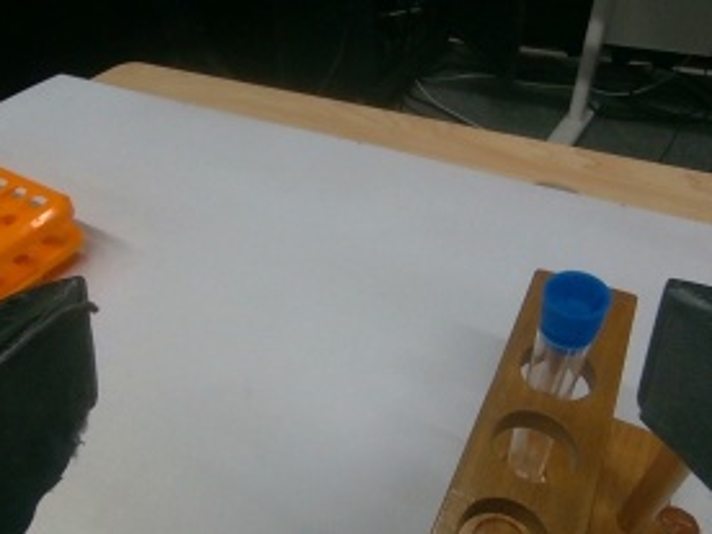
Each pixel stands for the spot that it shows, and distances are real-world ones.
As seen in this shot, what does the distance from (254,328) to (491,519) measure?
188 mm

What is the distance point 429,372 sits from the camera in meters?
0.286

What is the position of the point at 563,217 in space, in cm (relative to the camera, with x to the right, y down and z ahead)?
(13.4, -3.2, 37.6)

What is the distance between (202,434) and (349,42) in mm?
1486

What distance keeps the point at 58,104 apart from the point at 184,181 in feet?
0.783

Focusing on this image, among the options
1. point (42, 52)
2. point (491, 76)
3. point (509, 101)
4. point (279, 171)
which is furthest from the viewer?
point (491, 76)

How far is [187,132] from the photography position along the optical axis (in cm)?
49.3

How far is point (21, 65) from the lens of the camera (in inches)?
45.99

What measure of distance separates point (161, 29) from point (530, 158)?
1415 millimetres

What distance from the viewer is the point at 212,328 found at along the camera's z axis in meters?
0.313

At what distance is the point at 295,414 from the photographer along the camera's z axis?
0.884ft

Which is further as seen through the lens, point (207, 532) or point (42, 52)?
point (42, 52)

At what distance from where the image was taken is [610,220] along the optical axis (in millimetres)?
372

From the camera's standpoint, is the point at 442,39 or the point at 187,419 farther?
the point at 442,39

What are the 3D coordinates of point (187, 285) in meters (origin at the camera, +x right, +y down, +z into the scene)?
(-0.106, 0.011, 0.342)

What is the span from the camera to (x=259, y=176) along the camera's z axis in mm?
433

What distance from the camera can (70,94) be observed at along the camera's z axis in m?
0.574

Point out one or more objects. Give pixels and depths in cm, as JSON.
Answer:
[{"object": "wooden rack", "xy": [537, 473], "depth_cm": 16.7}]
